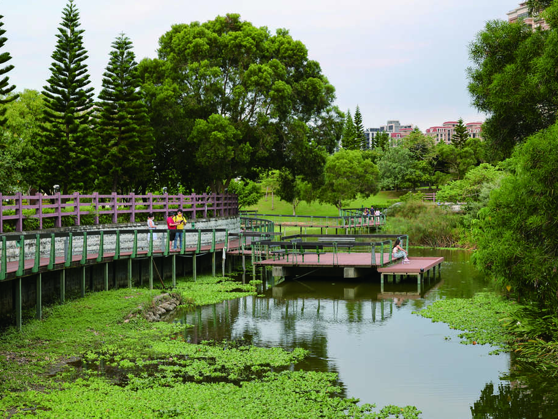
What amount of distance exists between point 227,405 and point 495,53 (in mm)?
10931

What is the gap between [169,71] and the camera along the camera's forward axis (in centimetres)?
3922

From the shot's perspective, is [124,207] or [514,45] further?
[124,207]

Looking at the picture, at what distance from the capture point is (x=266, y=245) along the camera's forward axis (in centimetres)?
2982

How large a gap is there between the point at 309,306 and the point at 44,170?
2271cm

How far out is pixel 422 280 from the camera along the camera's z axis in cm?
2569

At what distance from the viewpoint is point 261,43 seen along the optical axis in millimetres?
40579

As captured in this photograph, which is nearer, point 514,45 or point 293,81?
point 514,45

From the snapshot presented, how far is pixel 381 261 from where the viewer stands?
25614mm

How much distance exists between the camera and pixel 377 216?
59.9m

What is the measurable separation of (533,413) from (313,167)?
3233 centimetres

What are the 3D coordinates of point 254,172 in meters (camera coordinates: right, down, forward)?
(-1.76, -2.68, 45.41)

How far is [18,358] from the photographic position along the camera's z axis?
1365cm

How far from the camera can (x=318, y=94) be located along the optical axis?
4206cm

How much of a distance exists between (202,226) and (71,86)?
1108 centimetres

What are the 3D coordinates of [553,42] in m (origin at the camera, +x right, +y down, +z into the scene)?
(5.61, -3.41, 13.08)

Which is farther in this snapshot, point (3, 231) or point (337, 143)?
point (337, 143)

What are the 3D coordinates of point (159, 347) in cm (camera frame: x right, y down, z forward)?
(-288, 332, 1522)

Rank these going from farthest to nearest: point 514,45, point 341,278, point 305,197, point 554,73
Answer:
point 305,197, point 341,278, point 514,45, point 554,73

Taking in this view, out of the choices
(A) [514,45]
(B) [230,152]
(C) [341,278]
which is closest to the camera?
(A) [514,45]

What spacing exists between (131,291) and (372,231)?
38.3 m

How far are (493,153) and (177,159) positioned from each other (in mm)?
27315

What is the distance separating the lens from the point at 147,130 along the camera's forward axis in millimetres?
37796
